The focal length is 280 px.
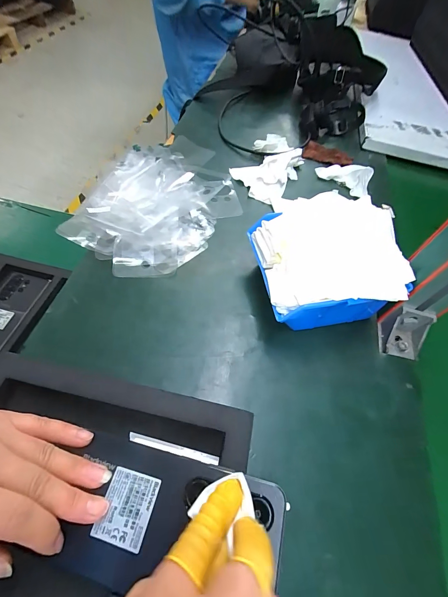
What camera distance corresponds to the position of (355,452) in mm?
249

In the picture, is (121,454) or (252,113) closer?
(121,454)

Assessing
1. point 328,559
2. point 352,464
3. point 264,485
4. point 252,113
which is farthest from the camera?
point 252,113

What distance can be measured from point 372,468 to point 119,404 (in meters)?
0.221

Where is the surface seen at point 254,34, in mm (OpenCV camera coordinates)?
(71, -614, 656)

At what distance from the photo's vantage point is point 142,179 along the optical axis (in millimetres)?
387

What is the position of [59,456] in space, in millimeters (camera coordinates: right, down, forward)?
(-114, 109, 195)

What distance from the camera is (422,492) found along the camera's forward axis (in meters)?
0.231

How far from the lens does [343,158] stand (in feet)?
1.612

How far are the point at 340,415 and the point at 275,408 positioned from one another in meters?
0.062

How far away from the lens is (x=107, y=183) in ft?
1.269

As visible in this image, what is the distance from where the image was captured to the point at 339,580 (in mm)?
205

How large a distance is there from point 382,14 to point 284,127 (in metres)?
0.700

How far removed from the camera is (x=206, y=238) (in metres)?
0.370

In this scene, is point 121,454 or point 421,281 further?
point 421,281

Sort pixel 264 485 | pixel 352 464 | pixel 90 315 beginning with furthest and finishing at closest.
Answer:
pixel 90 315, pixel 352 464, pixel 264 485

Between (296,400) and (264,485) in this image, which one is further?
(296,400)

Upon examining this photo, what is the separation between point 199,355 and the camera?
0.288 m

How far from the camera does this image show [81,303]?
30.6 cm

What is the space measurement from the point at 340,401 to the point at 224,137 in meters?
0.493

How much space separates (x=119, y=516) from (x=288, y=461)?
0.448 ft

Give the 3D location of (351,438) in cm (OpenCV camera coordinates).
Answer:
(11.5, 12.7, 25.5)

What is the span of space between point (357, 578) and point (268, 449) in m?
0.102
